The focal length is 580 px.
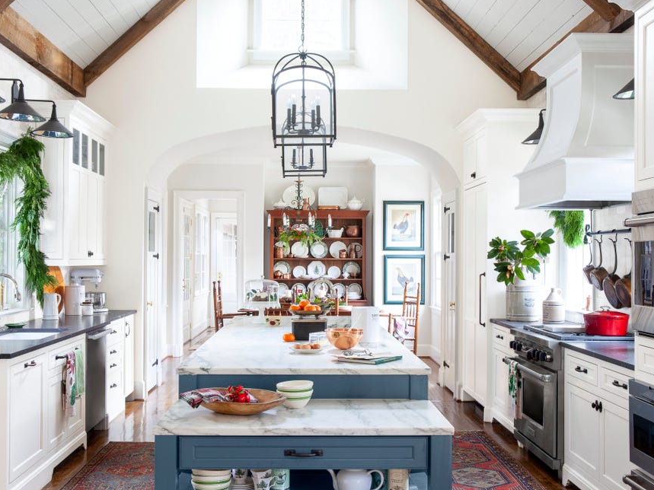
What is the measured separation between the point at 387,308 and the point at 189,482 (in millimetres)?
6355

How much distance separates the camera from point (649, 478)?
8.82 feet

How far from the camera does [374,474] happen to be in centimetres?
245

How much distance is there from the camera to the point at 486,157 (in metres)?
5.27

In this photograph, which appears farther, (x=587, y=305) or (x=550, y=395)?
(x=587, y=305)

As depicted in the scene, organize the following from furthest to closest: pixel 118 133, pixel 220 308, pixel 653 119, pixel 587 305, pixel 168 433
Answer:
pixel 220 308
pixel 118 133
pixel 587 305
pixel 653 119
pixel 168 433

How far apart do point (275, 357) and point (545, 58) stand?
2.94m

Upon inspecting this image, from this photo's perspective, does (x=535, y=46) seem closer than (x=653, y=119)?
No

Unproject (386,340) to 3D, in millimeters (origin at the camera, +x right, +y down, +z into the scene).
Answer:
(363, 586, 3586)

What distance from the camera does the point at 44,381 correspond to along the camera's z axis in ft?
11.9

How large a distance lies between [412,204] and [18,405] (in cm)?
641

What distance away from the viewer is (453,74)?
6.06 m

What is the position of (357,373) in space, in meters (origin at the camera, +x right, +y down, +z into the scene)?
(0.14, 0.61, 2.76)

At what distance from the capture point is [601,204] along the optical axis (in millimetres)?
4410

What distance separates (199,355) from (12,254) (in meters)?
2.41

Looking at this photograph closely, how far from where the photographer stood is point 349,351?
3100mm

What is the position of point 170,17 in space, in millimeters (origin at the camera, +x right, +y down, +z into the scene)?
(-1591, -2323, 5895)

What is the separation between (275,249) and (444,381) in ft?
12.3

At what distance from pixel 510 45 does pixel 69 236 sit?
4405 millimetres

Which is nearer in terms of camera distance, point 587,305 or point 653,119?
point 653,119

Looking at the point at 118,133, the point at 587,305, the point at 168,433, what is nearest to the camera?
the point at 168,433

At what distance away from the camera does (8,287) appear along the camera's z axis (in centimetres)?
449

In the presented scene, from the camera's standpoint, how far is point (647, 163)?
273 cm
